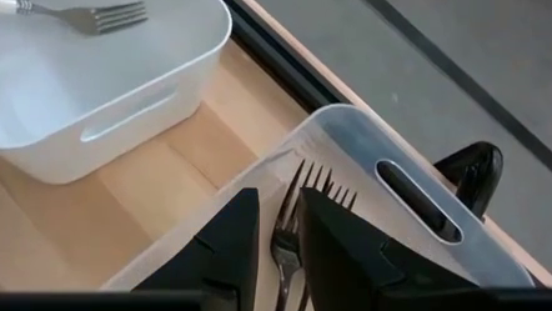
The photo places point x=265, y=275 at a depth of 0.246 m.
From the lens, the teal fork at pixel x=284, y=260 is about 0.247 m away.
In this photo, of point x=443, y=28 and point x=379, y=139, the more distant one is point x=443, y=28.
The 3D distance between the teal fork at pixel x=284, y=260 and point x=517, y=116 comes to 1.534 m.
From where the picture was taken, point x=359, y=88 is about 1.375 m away.
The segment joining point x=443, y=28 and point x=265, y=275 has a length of 1.589 m.
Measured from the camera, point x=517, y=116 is 1.501 m away.
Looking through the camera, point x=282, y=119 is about 0.291 m away.
